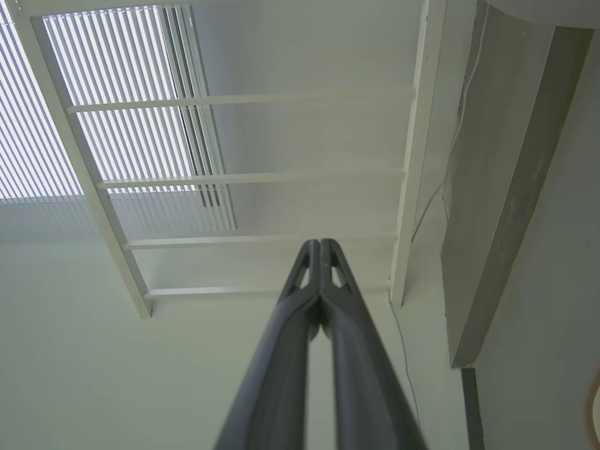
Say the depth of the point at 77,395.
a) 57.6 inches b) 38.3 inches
b) 38.3 inches

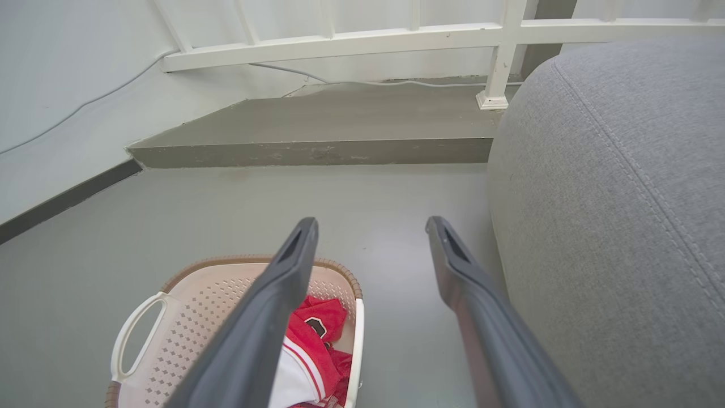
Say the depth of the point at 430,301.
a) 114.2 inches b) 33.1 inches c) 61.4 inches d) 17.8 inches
d) 17.8 inches

